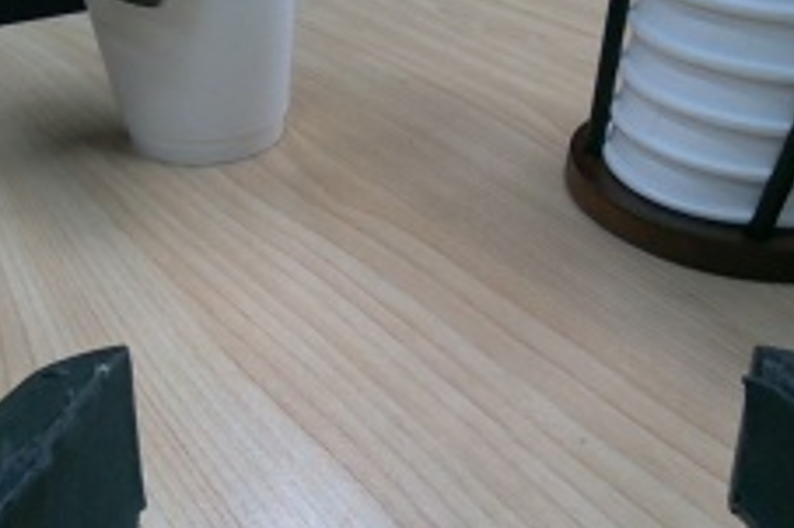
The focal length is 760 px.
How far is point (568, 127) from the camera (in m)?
0.307
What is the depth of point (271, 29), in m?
0.257
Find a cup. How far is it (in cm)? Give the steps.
Position in the image: (197, 54)
Edge pixels: (99, 43), (292, 43)
Apparent size = 292 - 99 = 193 px
Physical size ~ 6.5 cm
Distance = focal length * physical size / apparent size = 760 * 6.5 / 193 = 25.6 cm
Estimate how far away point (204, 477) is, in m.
0.165
